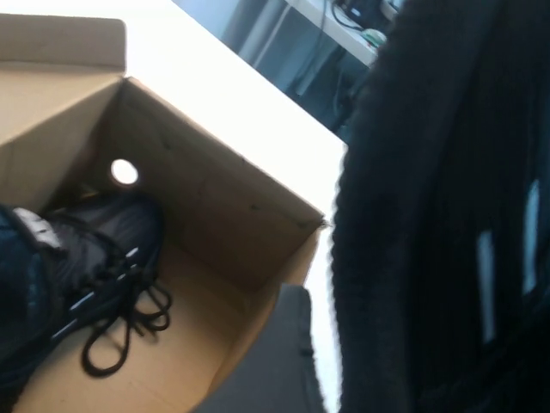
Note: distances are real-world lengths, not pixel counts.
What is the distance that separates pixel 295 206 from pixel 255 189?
0.04 meters

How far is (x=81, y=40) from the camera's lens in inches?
17.56

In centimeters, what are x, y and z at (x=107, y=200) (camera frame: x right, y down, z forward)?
(-14.2, -1.6, 45.1)

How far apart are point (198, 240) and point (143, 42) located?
36.4 centimetres

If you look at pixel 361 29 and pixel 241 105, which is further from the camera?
pixel 361 29

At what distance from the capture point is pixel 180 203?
19.34 inches

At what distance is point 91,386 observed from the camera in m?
0.38

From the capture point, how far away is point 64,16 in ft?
1.46

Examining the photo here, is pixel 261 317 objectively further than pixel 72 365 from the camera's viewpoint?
Yes

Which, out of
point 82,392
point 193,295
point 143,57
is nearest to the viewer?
point 82,392

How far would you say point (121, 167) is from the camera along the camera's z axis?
1.695 ft

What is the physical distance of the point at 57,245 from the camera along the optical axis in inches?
12.72

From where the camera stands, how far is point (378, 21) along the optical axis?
1353mm

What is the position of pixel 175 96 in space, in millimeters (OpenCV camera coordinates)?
(-126, -159, 685)

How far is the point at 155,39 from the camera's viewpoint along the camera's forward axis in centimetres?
75.4

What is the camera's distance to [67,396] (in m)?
0.37

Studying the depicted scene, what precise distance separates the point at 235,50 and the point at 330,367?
110.8 centimetres

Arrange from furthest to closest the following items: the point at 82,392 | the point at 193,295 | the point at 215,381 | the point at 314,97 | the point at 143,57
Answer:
1. the point at 314,97
2. the point at 143,57
3. the point at 193,295
4. the point at 215,381
5. the point at 82,392

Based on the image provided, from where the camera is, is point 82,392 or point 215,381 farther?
point 215,381

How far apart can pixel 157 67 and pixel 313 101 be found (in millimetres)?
1411

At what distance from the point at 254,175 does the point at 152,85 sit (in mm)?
303

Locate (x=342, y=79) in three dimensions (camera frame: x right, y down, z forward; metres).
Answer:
(0.265, -0.523, 1.971)

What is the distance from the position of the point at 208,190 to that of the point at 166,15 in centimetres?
46.4
